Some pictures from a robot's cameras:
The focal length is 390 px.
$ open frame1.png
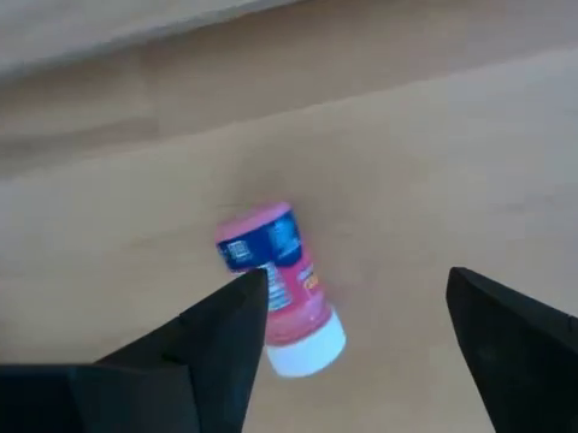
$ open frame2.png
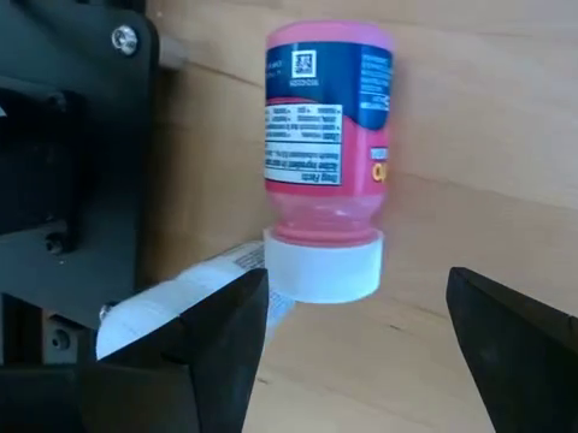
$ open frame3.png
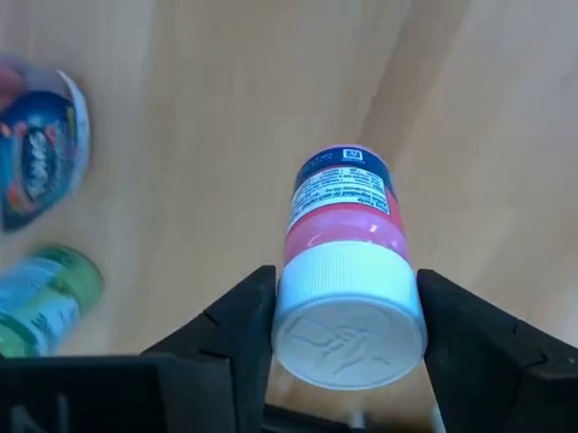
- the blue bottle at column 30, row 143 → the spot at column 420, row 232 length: 22.6 cm
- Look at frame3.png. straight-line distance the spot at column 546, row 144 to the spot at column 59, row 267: 30.0 cm
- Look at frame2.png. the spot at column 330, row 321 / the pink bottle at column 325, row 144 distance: 7.9 cm
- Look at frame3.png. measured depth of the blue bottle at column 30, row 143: 16.2 cm
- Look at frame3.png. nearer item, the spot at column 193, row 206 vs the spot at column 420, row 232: The spot at column 193, row 206
